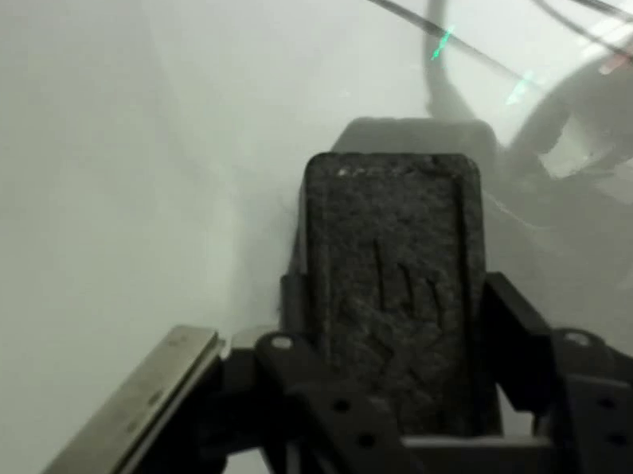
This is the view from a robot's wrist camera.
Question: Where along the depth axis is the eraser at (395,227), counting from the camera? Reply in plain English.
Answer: It's about 6.4 inches away.

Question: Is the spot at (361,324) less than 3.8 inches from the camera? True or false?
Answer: false

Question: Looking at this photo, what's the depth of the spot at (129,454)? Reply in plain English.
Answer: Roughly 3.4 inches.

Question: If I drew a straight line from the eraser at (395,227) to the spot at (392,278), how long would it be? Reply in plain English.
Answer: Straight line: 0.6 inches.

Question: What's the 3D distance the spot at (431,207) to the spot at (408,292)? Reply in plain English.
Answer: The distance is about 1.0 inches.

